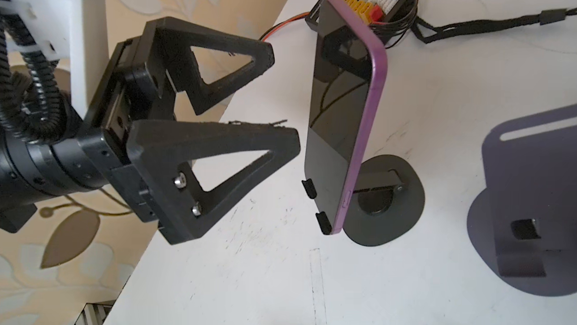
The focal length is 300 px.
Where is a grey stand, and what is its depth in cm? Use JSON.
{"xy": [387, 202], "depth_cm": 27.6}
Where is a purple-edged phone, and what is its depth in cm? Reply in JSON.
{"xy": [351, 65], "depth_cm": 15.3}
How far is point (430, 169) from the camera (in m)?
0.269
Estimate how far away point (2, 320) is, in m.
0.478
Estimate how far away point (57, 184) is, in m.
0.179
